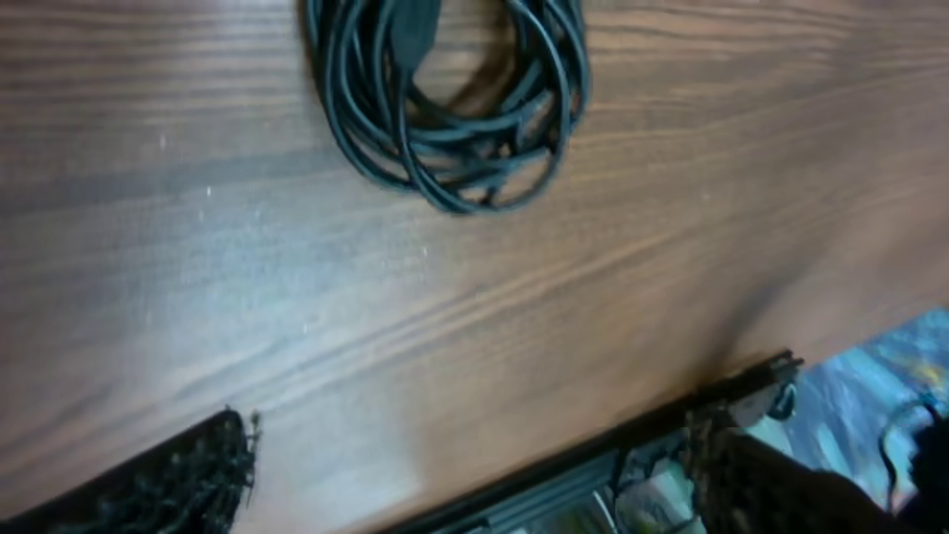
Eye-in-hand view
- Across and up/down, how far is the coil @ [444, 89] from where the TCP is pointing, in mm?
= left by 13, up by 51
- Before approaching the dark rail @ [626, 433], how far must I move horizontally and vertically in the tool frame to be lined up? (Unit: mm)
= right by 135, down by 252
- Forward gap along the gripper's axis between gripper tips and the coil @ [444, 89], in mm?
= 139
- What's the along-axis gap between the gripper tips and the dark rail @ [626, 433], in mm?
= 251
